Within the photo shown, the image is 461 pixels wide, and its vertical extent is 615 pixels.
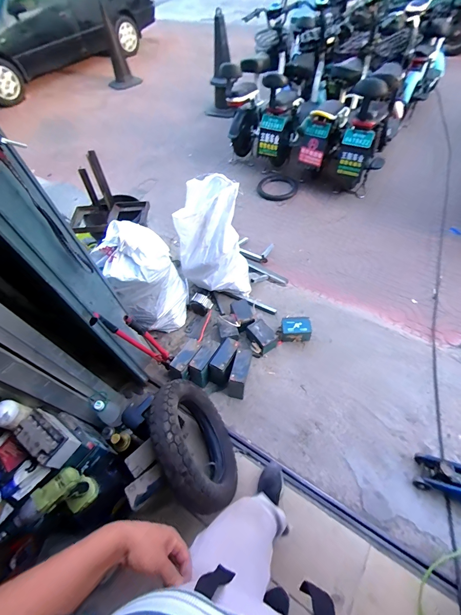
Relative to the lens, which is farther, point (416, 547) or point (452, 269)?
point (452, 269)

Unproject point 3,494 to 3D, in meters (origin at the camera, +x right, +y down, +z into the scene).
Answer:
(-0.600, 0.496, 0.784)

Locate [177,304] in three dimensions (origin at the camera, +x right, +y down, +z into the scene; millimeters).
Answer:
(-300, -16, 1674)

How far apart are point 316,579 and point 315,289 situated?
55.12 inches

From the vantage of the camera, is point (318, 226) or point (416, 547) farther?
point (318, 226)

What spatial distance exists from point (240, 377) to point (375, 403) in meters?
0.683

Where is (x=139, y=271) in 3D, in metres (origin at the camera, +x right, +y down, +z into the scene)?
(-0.410, -0.163, 1.334)

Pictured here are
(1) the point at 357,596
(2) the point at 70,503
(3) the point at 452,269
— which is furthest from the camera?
(3) the point at 452,269

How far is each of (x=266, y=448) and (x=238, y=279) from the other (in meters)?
0.927

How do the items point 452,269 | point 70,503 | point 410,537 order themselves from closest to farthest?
point 70,503
point 410,537
point 452,269

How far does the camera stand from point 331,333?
5.532ft

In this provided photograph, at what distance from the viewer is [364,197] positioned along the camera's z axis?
2.462 metres

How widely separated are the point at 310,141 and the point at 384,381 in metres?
1.780

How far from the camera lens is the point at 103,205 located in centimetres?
168.9

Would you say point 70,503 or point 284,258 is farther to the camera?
point 284,258

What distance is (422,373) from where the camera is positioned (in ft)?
4.846

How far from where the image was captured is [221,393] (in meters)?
1.429

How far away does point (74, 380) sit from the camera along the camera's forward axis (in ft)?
3.411

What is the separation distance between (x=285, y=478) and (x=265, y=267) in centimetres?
125.6

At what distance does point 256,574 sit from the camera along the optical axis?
632 millimetres

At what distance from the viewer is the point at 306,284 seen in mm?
1926

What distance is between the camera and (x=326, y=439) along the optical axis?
51.51 inches

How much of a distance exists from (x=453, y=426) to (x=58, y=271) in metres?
1.725
